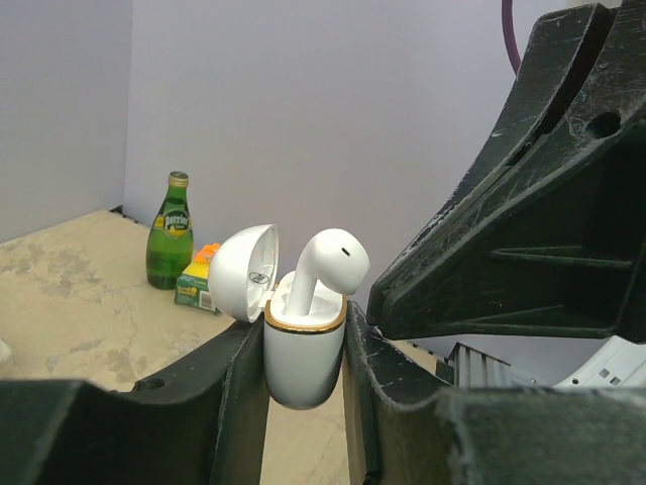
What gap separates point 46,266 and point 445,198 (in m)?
0.619

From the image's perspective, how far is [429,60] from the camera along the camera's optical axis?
0.556m

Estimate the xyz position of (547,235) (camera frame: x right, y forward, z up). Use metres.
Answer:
(0.065, 0.117, 0.003)

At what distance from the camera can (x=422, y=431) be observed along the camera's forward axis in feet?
0.121

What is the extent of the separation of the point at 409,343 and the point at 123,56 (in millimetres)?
719

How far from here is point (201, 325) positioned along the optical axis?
0.574 metres

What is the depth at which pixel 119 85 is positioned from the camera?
701 millimetres

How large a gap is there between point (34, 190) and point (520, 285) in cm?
74.1

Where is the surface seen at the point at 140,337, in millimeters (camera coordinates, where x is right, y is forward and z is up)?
(-252, 522, -123)

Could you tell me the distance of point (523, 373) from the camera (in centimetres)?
67.9

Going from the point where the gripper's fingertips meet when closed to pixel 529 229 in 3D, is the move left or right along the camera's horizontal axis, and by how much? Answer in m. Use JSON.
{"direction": "right", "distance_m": 0.066}

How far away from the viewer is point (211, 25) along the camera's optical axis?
63.7 cm

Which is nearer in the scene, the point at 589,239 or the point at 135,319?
the point at 589,239

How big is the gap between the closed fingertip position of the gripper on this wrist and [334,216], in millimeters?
543

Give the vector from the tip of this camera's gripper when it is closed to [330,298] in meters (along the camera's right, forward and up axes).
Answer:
(0.009, -0.031, 0.009)

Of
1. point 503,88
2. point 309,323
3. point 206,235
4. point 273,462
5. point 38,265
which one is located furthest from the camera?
point 206,235

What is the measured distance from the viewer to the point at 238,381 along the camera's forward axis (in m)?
0.081

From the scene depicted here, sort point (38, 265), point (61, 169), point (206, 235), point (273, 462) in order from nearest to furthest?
point (273, 462) → point (38, 265) → point (61, 169) → point (206, 235)

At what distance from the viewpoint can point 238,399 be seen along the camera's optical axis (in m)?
0.081

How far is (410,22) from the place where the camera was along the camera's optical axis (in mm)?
547

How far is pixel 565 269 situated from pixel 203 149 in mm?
698

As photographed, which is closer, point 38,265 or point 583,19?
point 583,19

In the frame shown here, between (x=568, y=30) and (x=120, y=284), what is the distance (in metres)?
0.634

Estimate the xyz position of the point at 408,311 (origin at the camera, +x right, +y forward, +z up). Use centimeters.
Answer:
(2.1, 10.6, -1.8)

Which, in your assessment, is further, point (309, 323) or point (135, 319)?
point (135, 319)

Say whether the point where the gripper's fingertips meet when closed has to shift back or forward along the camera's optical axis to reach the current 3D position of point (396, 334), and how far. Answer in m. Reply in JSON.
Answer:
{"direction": "back", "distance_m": 0.041}

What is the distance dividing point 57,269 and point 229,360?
63.6 centimetres
